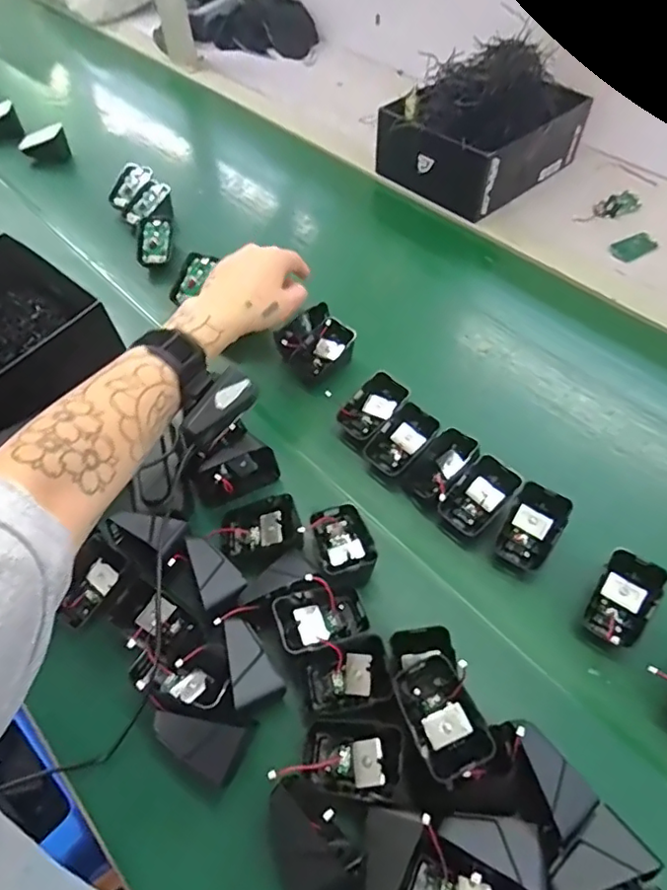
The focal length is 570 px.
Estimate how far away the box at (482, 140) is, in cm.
77.3
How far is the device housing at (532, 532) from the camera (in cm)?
47.7
